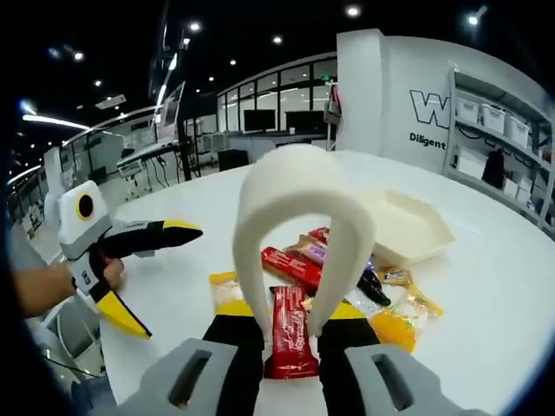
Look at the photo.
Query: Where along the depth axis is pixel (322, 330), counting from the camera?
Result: It's about 7.3 centimeters away.
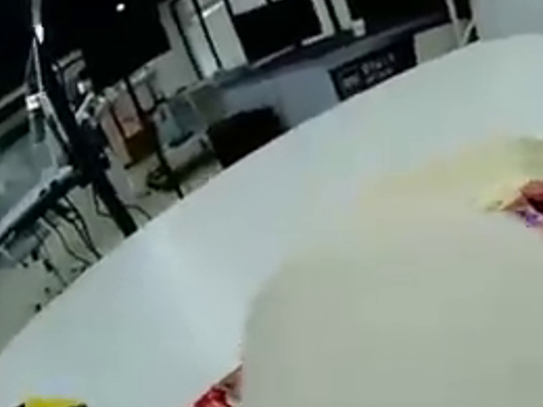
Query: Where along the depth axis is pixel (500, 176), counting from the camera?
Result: It's about 29.6 centimeters away.
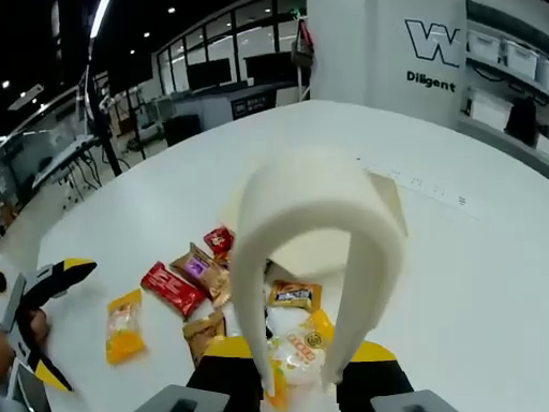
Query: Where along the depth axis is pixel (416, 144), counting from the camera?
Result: It's about 48.8 centimeters away.
